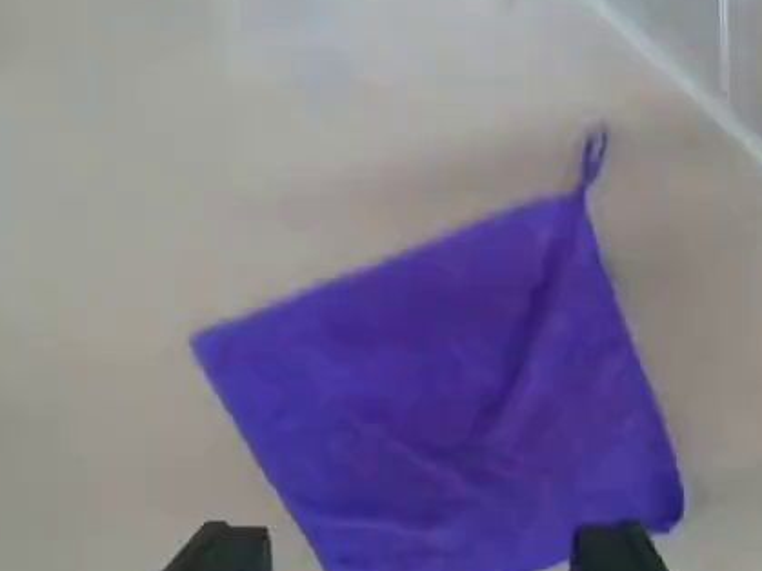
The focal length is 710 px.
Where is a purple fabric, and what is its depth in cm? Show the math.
Pixel: (442, 408)
Edge pixels: (286, 504), (627, 333)
Size in the image = sqrt((627 - 286)^2 + (504 - 333)^2) = 381 px
Actual size ≈ 28.7 cm
Distance from the camera = focal length * actual size / size in the image = 710 * 28.7 / 381 = 53.5 cm
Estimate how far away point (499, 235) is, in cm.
46.4
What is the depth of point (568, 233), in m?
0.463
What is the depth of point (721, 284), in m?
0.476
